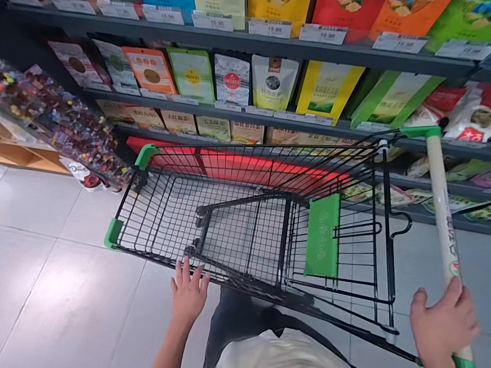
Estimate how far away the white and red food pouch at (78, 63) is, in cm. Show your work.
Endpoints: (47, 41), (109, 85)
Actual size: about 26.6 cm
Size in the image = sqrt((109 - 47)^2 + (85 - 41)^2) = 76 px
Focal length: about 220 px
Depth = focal length * actual size / size in the image = 220 * 26.6 / 76 = 77.0 cm
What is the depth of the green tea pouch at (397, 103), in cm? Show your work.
Endpoints: (350, 126), (444, 78)
Actual size: about 31.8 cm
Size in the image = sqrt((444 - 350)^2 + (126 - 78)^2) = 106 px
Depth = focal length * actual size / size in the image = 220 * 31.8 / 106 = 66.0 cm
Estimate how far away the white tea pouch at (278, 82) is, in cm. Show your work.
Endpoints: (275, 57), (275, 110)
Actual size: about 16.9 cm
Size in the image = 110 - 57 = 53 px
Depth = focal length * actual size / size in the image = 220 * 16.9 / 53 = 70.2 cm
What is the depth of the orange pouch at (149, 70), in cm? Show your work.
Endpoints: (121, 46), (177, 93)
Actual size: about 24.2 cm
Size in the image = sqrt((177 - 121)^2 + (93 - 46)^2) = 73 px
Depth = focal length * actual size / size in the image = 220 * 24.2 / 73 = 72.9 cm
